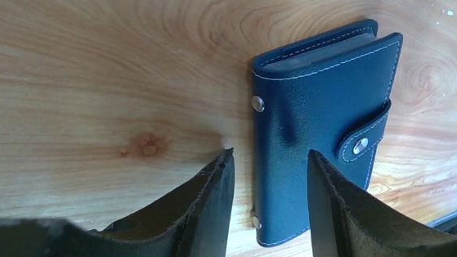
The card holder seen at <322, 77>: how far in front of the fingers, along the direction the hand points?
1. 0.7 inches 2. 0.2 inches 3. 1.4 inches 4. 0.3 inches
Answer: 1.
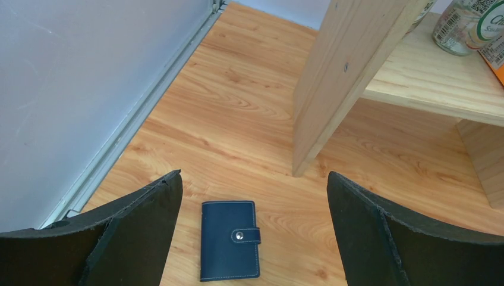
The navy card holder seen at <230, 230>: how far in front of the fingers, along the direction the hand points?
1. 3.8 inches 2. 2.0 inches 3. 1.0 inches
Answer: 2.
